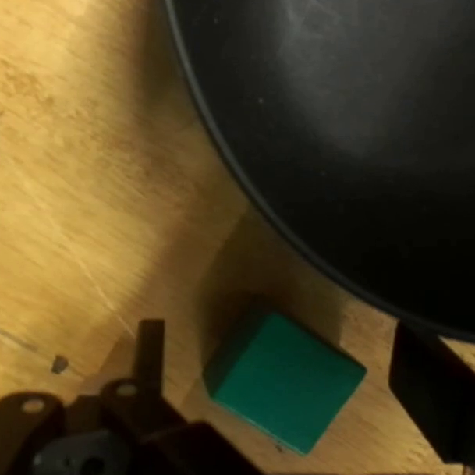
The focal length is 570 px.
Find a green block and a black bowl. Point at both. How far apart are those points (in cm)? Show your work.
Green block: at (288, 384), depth ≈ 16.5 cm
Black bowl: at (418, 147), depth ≈ 17.0 cm
Gap across the image ≈ 8.0 cm
Depth gap = 17.0 − 16.5 = 0.5 cm
Distance = √(gap across the image² + depth gap²) = √(8.0² + 0.5²) = 8.0 cm
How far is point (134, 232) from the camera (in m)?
0.177
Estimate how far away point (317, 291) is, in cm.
18.3
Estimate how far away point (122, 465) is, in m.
0.117
